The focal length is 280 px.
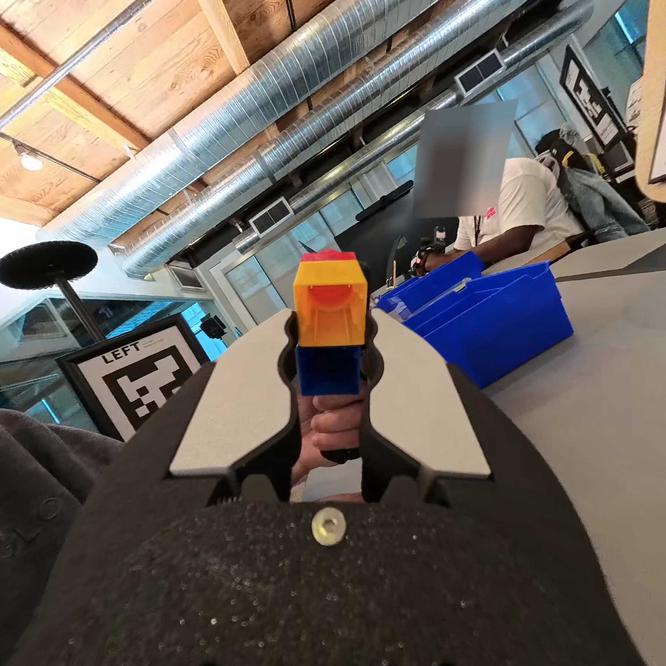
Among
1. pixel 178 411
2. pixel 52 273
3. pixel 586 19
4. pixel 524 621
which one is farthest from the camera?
pixel 586 19

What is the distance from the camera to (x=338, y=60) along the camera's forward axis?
2461 mm

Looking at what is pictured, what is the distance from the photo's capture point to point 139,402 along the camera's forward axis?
60.2 centimetres

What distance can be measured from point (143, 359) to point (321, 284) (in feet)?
2.203

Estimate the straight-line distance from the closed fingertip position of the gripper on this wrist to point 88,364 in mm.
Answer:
667

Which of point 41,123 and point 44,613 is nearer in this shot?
point 44,613

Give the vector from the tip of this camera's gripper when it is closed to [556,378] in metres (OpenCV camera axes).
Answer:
(0.244, 0.060, 0.161)

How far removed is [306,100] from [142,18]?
71.49 inches

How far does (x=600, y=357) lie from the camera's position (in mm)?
294

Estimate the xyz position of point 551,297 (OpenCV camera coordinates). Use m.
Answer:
(0.276, -0.045, 0.353)

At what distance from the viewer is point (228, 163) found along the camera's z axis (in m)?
3.589

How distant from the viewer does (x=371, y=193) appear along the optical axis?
4.888m

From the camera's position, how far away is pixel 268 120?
8.665 ft

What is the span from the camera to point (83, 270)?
5.162ft

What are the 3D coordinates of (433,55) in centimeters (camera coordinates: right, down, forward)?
(107.1, -296.3, 298.1)

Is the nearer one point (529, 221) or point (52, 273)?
point (529, 221)

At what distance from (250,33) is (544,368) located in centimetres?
361.2

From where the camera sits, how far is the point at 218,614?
0.040m

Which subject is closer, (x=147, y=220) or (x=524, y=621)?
(x=524, y=621)

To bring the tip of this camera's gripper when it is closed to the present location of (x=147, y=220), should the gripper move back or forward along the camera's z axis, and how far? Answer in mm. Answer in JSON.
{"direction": "forward", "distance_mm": 3617}

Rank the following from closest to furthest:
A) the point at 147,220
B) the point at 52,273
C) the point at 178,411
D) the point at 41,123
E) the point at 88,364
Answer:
the point at 178,411 < the point at 88,364 < the point at 52,273 < the point at 41,123 < the point at 147,220

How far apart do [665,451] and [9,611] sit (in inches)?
19.15

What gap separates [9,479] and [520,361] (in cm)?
57.5

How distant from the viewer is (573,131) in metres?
1.064

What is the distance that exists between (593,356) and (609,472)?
0.167 m

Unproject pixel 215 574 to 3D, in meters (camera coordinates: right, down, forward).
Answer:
(-0.018, 0.038, 0.043)

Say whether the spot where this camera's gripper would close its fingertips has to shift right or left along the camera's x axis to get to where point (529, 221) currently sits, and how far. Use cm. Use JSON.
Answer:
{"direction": "right", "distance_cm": 69.8}
